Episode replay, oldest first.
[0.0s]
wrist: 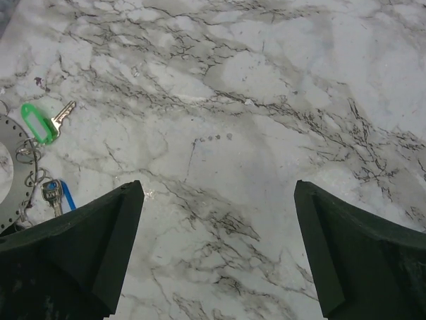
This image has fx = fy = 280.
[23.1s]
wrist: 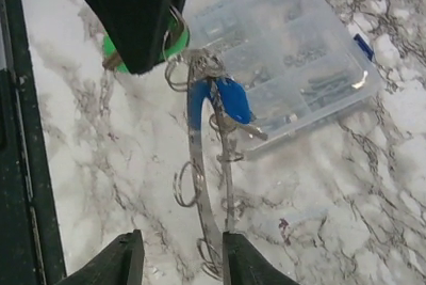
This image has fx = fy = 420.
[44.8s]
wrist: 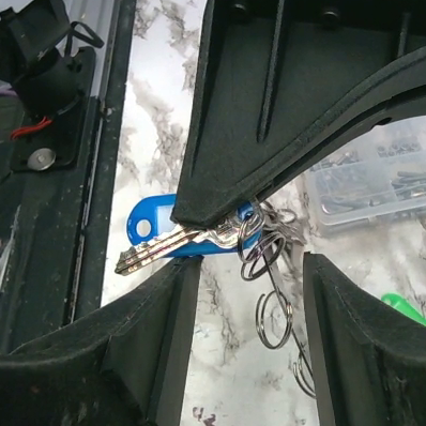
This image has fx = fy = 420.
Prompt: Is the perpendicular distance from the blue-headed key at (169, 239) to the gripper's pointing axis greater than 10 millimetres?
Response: Yes.

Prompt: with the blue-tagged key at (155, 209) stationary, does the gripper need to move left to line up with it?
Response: Yes.

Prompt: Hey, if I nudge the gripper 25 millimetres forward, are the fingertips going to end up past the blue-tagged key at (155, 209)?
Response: Yes.

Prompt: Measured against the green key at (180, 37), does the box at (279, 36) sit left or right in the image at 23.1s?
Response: Right.

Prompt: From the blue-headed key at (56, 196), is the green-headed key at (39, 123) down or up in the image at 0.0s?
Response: Up.

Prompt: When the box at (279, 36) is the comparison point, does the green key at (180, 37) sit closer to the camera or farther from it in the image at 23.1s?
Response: Closer.

